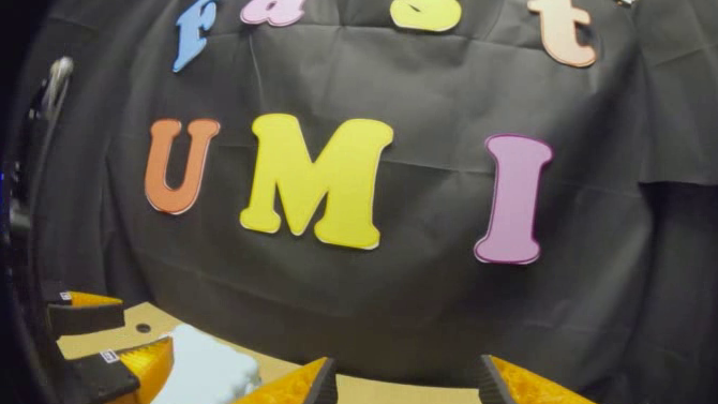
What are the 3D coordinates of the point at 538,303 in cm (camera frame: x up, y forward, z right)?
(-27.7, 68.6, 42.1)

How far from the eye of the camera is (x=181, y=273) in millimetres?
873

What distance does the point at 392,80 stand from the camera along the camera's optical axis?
0.760 m

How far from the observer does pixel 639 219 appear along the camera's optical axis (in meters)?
0.674

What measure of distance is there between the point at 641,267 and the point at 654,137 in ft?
1.379

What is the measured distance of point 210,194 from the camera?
84.8 cm

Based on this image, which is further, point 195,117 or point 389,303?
point 195,117

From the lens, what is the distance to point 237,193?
0.816m

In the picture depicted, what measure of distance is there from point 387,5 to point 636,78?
770 mm

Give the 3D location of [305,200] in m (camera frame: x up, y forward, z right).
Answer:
(0.003, 0.762, -0.121)

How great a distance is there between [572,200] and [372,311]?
0.561 meters

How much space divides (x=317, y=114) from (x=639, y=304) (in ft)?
3.434

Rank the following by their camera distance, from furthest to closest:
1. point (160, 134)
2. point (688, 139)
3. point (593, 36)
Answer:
1. point (160, 134)
2. point (593, 36)
3. point (688, 139)

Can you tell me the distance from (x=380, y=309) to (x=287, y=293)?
0.736ft

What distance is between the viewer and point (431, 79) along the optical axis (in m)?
0.745

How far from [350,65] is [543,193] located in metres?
0.580

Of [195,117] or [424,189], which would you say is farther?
[195,117]

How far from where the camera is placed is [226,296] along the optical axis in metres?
0.810

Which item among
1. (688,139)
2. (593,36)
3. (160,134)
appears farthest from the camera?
(160,134)

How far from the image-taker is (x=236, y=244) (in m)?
0.804

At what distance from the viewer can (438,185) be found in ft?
2.310

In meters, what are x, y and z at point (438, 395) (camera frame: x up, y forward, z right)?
(-0.528, 0.668, 0.173)
